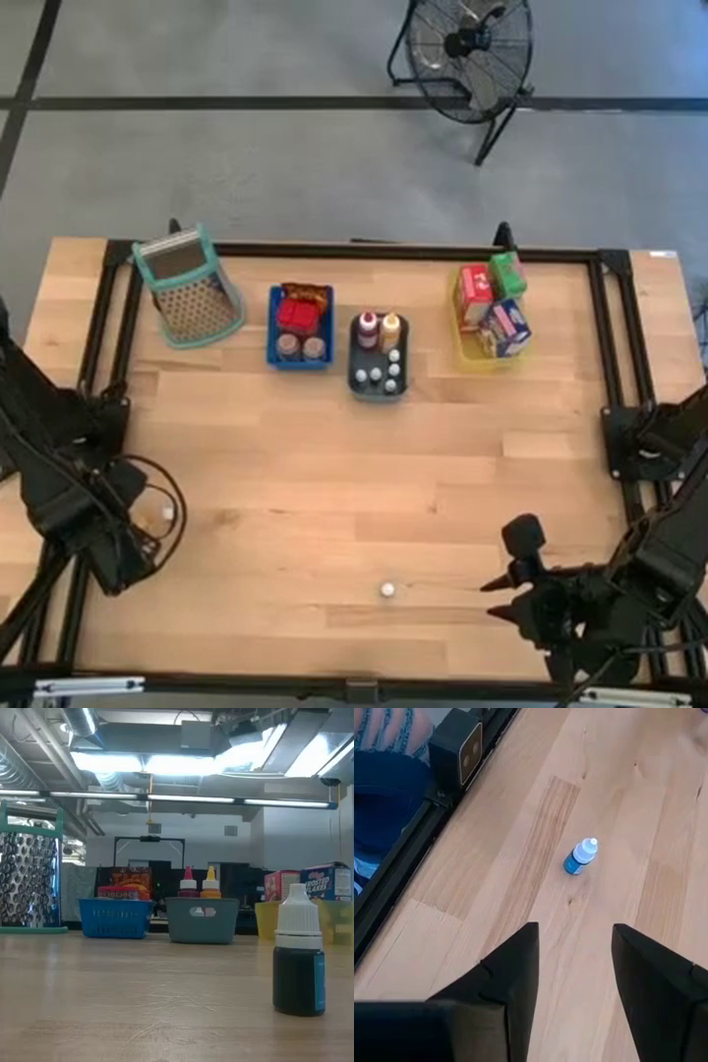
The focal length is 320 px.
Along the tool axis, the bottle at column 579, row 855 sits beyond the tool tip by 16.5 centimeters.
